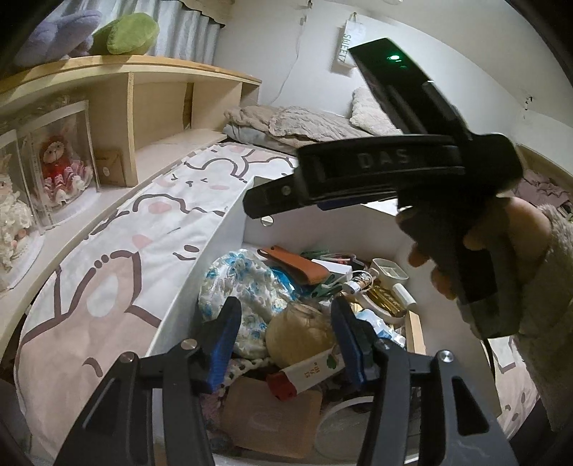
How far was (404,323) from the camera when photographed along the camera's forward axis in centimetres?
23.1

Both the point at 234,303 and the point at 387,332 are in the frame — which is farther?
the point at 387,332

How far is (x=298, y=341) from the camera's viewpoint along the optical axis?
17.2cm

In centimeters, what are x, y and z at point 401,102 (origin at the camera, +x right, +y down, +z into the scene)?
(6.1, -7.5, 8.4)

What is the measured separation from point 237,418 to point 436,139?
20.5cm

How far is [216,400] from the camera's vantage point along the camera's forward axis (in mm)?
126

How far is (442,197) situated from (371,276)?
0.224 metres

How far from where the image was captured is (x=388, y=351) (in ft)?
0.236

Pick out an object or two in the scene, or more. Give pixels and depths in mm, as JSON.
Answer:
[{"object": "round tan lid", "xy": [297, 333], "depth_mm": 177}, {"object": "white box", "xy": [186, 286], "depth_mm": 127}, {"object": "blue floral pouch", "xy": [243, 286], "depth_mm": 187}, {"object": "pillow", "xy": [307, 121], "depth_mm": 793}, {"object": "red-capped tube", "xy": [307, 373], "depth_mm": 148}, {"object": "brown leather case", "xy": [297, 265], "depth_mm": 290}]

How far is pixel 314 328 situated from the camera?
185 millimetres

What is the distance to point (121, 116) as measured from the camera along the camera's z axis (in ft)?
0.902

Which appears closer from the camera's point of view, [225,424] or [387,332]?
[225,424]

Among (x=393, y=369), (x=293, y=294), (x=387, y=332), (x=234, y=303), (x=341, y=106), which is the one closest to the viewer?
(x=393, y=369)

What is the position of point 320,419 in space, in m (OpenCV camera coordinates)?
(0.029, 0.138, 0.132)

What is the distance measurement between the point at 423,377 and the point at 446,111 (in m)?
0.118

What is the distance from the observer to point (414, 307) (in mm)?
238

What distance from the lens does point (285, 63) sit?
0.941 m

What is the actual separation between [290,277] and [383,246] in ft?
0.543
